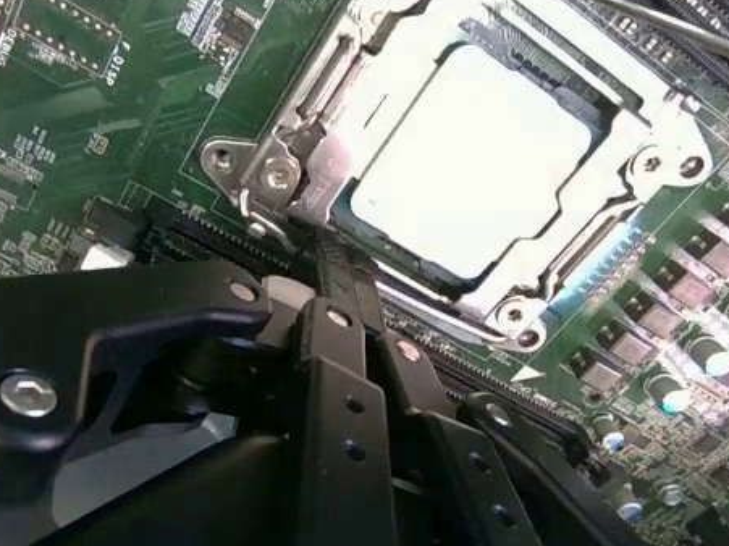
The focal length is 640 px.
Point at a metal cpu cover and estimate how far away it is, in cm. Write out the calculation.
Position in the image: (484, 176)
Edge pixels: (393, 241), (575, 9)
Apparent size = sqrt((575 - 393)^2 + (241 - 9)^2) = 295 px
Physical size ≈ 6.0 cm
Depth = focal length * physical size / apparent size = 640 * 6.0 / 295 = 13.0 cm
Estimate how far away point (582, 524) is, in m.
0.097
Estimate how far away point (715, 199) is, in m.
0.153
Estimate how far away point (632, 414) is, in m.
0.187
